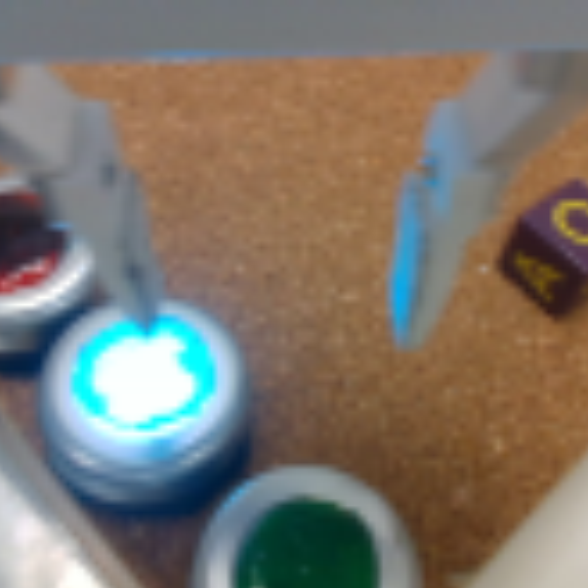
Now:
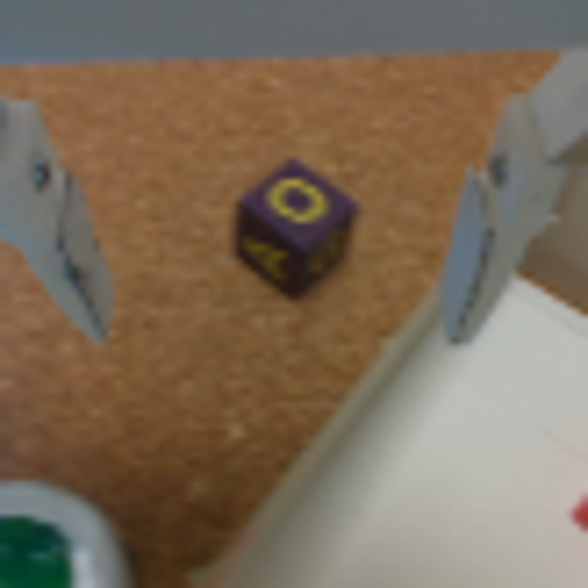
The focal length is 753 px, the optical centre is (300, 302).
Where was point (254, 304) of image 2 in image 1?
[515, 320]
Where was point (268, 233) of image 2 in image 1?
[547, 252]
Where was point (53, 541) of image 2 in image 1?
[358, 527]
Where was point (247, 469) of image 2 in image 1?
[508, 484]
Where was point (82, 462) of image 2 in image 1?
[352, 452]
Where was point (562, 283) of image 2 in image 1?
out of view
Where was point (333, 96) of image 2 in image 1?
out of view
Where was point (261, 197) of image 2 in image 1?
[546, 217]
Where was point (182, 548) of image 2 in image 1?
[446, 551]
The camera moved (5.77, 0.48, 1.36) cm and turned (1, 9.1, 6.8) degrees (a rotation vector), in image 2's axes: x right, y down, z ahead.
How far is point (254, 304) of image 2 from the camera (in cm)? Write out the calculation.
Match in image 1: (515, 320)
Lens distortion: small
With the camera's turn undone = (515, 320) rotated by (-1, -9.1, -6.8) degrees = (392, 315)
Shift in x = 392 − 254 = 138 px
Pixels from centre = 392 − 300 = 92 px
Depth = (focal length × move right − pixels from centre × move ahead) ÷ shift = (753 × 5.77 − 92 × 1.36) ÷ 138 = (4344.81 − 125.12) ÷ 138 = 4219.69 ÷ 138 = 30.6 cm
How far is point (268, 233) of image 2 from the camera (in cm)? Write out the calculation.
Match in image 1: (547, 252)
Lens distortion: small
With the camera's turn undone = (547, 252) rotated by (-1, -9.1, -6.8) degrees = (414, 246)
Shift in x = 414 − 268 = 146 px
Pixels from centre = 414 − 300 = 114 px
Depth = (focal length × move right − pixels from centre × move ahead) ÷ shift = (753 × 5.77 − 114 × 1.36) ÷ 146 = (4344.81 − 155.04) ÷ 146 = 4189.77 ÷ 146 = 28.7 cm
